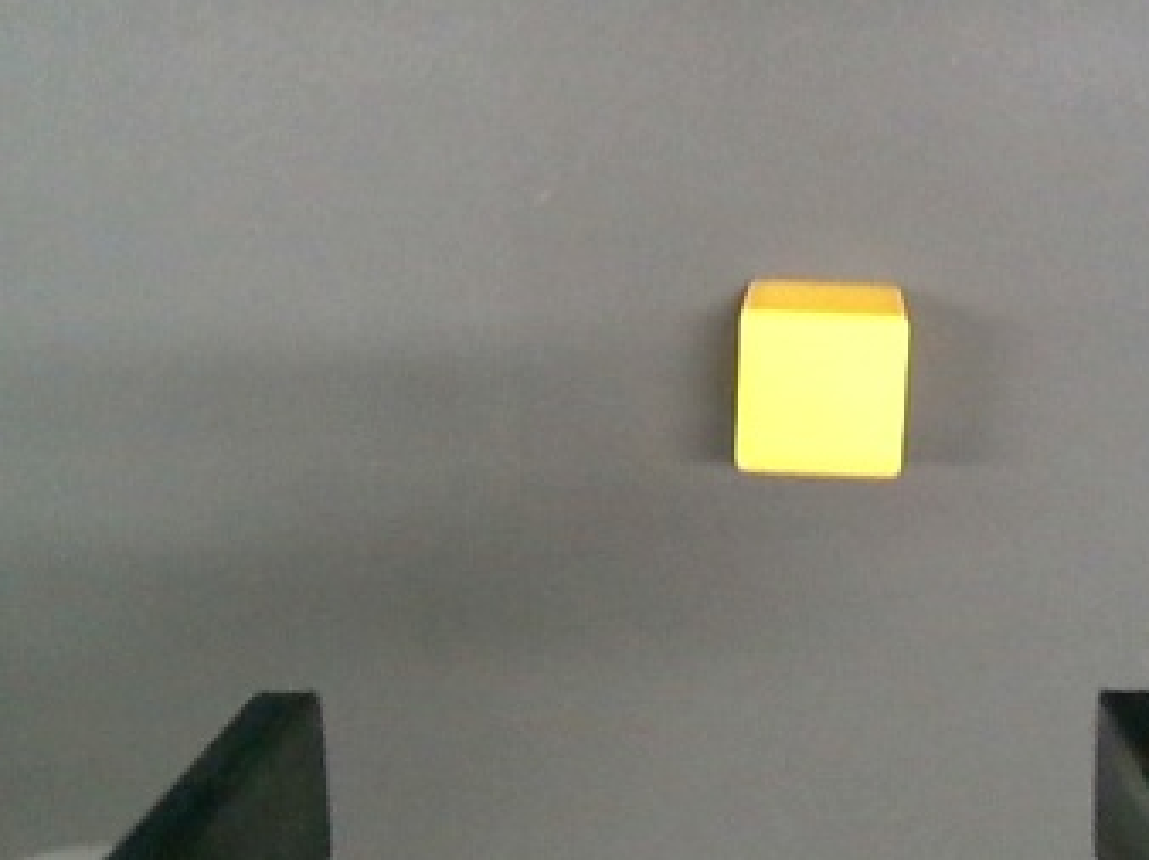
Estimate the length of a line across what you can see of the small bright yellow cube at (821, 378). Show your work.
Actual size ≈ 5.0 cm
Edge pixels: (740, 375), (907, 383)
Size in the image = √((907 − 740)² + (383 − 375)²) = 167 px
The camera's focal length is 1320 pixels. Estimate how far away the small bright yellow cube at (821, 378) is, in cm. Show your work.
Depth = focal length × actual size ÷ size in the image = 1320 × 5.0 ÷ 167 = 39.5 cm
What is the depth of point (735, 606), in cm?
46.0
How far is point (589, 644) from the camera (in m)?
0.464
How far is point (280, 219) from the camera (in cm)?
44.2
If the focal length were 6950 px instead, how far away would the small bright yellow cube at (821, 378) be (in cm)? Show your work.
Depth = focal length × actual size ÷ size in the image = 6950 × 5.0 ÷ 167 = 208.1 cm
